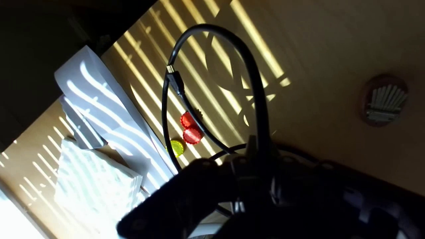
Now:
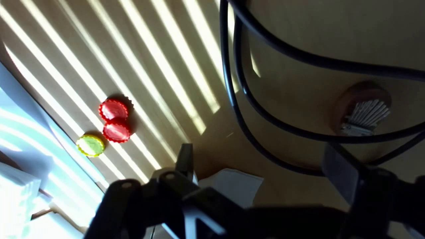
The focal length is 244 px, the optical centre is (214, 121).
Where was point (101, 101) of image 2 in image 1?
[181, 113]
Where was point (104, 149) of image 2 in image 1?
[183, 150]
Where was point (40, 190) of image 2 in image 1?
[141, 186]
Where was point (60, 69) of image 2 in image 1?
[158, 95]
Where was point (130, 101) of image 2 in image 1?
[200, 112]
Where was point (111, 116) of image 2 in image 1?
[188, 124]
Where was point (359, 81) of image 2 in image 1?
[375, 75]
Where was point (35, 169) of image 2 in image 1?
[139, 168]
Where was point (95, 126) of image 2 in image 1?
[178, 133]
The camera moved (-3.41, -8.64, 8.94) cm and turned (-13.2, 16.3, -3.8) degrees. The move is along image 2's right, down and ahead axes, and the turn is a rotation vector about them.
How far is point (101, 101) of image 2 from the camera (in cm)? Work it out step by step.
Match in image 1: (181, 113)
Lens distortion: small
Corrected for the turn = (181, 113) rotated by (13.2, -16.3, 3.8) degrees = (105, 47)
Shift in y = 47 − 101 = -54 px
Pixels from centre = 47 − 121 = -74 px
Depth = (focal length × move down − pixels from centre × move ahead) ÷ shift = (244 × (-8.64) − (-74) × 8.94) ÷ (-54) = (-2108.16 − (-661.56)) ÷ (-54) = -1446.6 ÷ (-54) = 26.8 cm
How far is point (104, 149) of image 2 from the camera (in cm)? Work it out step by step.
Match in image 1: (183, 150)
Lens distortion: small
Corrected for the turn = (183, 150) rotated by (13.2, -16.3, 3.8) degrees = (107, 88)
Shift in y = 88 − 149 = -61 px
Pixels from centre = 88 − 121 = -33 px
Depth = (focal length × move down − pixels from centre × move ahead) ÷ shift = (244 × (-8.64) − (-33) × 8.94) ÷ (-61) = (-2108.16 − (-295.02)) ÷ (-61) = -1813.14 ÷ (-61) = 29.7 cm
